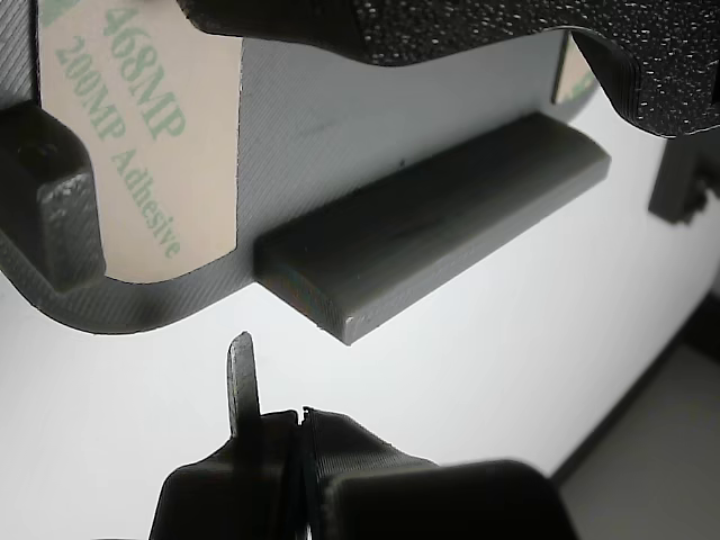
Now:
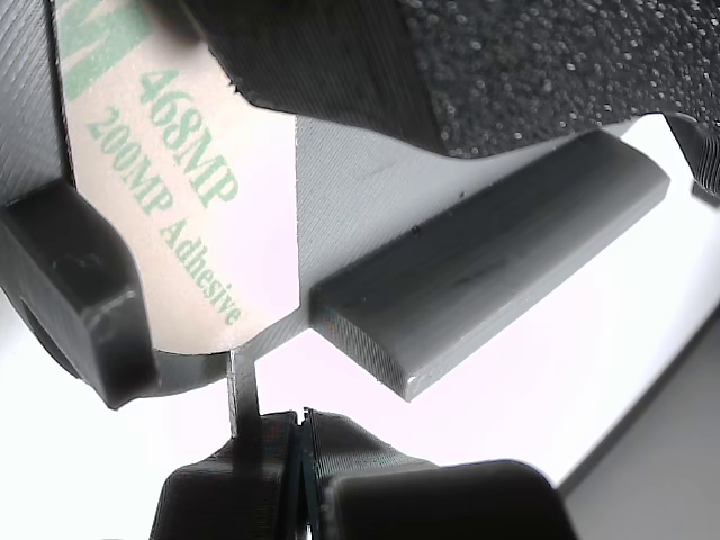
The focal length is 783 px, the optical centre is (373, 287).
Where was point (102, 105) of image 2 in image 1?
[71, 33]
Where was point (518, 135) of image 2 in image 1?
[434, 41]
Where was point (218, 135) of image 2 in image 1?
[170, 72]
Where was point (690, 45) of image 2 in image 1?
out of view
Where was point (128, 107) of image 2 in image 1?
[93, 38]
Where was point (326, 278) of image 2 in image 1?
[270, 231]
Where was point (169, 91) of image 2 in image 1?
[129, 27]
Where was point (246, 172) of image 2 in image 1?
[196, 112]
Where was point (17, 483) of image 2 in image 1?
out of view
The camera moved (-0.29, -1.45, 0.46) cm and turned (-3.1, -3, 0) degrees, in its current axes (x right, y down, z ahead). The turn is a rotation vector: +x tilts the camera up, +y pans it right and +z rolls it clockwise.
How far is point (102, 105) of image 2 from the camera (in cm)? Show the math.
Same point in image 1: (71, 33)
Lens distortion: too large to triangulate
Depth by eye ~ 7.2 cm
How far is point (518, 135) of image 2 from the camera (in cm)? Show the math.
Same point in image 1: (434, 41)
Lens distortion: too large to triangulate
Depth by eye ~ 6.6 cm
